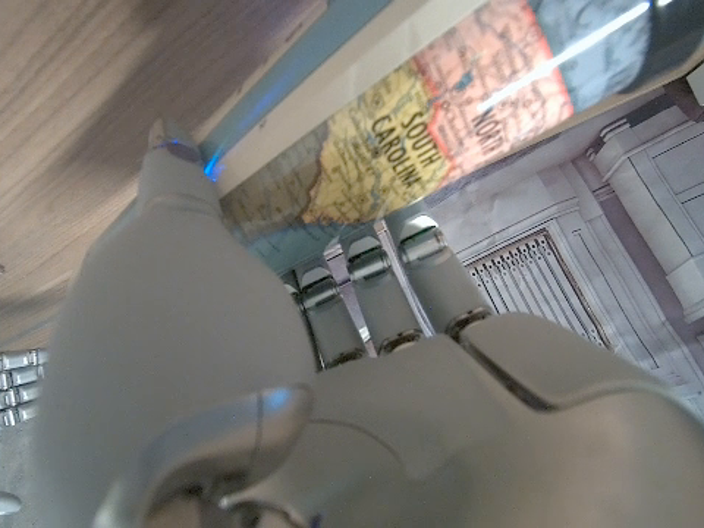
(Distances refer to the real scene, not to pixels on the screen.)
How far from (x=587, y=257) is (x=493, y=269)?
0.399 feet

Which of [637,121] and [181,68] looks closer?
[181,68]

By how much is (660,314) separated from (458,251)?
0.264 m

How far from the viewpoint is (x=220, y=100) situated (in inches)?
7.44

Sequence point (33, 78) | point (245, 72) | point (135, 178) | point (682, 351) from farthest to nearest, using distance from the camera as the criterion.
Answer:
point (682, 351) > point (135, 178) > point (245, 72) > point (33, 78)

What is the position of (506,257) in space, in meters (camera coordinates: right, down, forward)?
(0.235, -0.009, 0.556)

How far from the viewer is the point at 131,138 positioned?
0.182 meters

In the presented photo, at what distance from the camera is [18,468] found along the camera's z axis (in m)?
0.581

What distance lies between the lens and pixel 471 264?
1.862 ft

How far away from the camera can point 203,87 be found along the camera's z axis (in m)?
0.174

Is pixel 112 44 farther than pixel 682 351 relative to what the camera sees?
No

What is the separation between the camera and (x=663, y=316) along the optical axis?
51.6cm

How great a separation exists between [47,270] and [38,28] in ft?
0.885

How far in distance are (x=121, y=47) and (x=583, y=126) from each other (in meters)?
0.612

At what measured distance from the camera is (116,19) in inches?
4.81

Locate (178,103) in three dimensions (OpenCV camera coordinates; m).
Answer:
(-0.100, -0.085, 0.176)

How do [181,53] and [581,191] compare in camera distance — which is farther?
[581,191]

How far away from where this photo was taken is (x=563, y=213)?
1.796 ft

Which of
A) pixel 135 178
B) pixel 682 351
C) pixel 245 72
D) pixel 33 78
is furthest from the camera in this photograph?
pixel 682 351

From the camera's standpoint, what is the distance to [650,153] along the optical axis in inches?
20.91

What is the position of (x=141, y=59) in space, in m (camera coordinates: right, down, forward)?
(-0.099, -0.088, 0.142)

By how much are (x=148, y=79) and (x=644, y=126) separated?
2.095 ft

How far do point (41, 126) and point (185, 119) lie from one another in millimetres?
73
